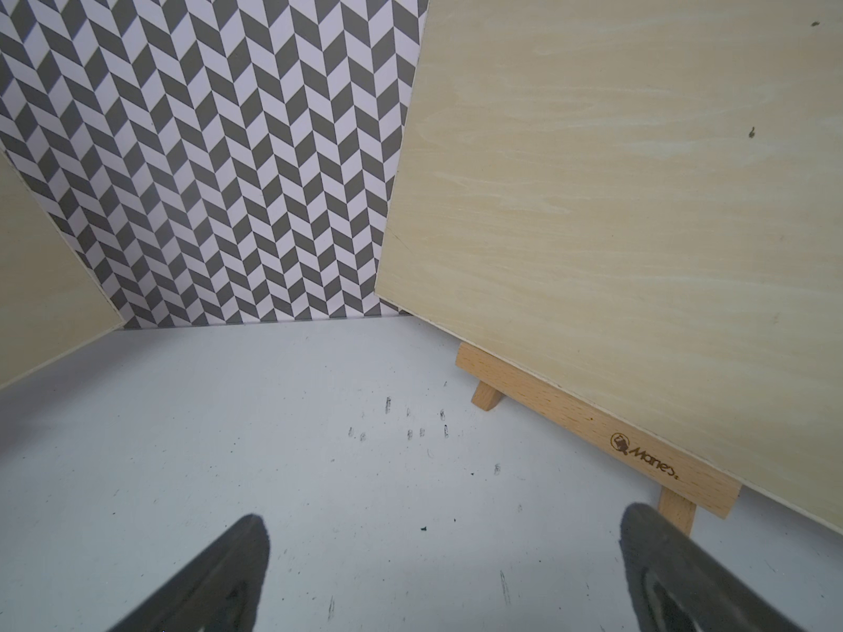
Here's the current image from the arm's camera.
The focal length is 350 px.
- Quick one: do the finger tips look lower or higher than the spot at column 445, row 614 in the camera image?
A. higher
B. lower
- A. higher
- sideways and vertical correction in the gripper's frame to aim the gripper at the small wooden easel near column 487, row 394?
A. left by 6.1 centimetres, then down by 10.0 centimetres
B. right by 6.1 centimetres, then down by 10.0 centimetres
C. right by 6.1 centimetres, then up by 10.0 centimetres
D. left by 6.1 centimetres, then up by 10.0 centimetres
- B. right by 6.1 centimetres, then down by 10.0 centimetres
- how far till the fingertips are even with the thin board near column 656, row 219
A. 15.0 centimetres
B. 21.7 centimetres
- A. 15.0 centimetres
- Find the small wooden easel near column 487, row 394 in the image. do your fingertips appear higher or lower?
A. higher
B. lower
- B. lower
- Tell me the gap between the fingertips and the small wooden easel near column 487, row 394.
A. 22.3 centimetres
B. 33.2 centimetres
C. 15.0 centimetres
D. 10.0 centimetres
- A. 22.3 centimetres
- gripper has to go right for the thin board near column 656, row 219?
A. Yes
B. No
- A. Yes
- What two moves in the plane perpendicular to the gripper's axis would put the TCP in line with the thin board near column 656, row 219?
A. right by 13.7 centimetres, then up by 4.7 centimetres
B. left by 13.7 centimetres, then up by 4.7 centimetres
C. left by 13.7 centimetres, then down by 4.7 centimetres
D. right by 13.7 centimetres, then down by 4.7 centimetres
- A. right by 13.7 centimetres, then up by 4.7 centimetres
